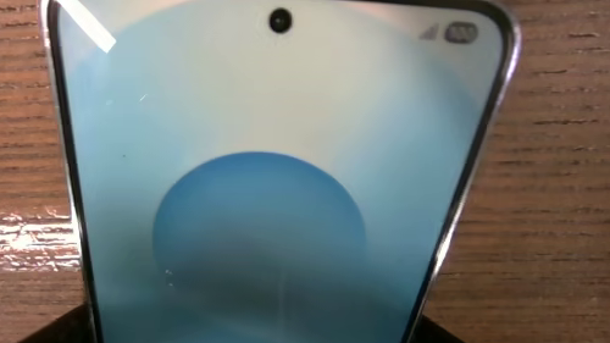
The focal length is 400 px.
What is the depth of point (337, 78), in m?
0.06
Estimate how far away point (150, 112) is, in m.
0.07
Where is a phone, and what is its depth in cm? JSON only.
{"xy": [278, 103], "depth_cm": 6.4}
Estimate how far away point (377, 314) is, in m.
0.08
